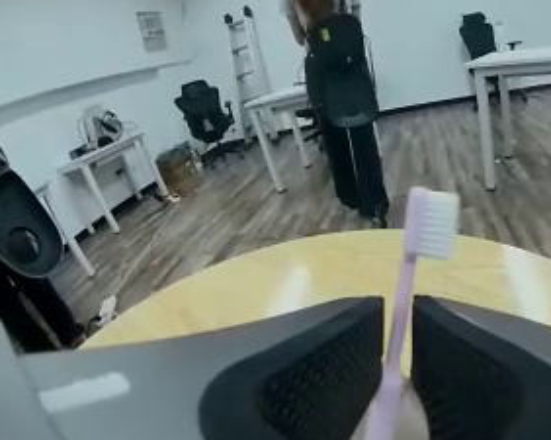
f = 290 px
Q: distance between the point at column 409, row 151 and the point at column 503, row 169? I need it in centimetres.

87 cm

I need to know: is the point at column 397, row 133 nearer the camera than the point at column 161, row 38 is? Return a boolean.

true

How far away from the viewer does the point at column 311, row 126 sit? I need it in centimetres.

362 cm

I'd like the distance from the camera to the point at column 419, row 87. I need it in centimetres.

305 cm

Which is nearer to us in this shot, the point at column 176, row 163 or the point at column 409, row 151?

the point at column 409, row 151

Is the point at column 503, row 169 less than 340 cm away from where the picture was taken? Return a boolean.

true

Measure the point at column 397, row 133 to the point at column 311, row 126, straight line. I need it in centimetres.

126 cm

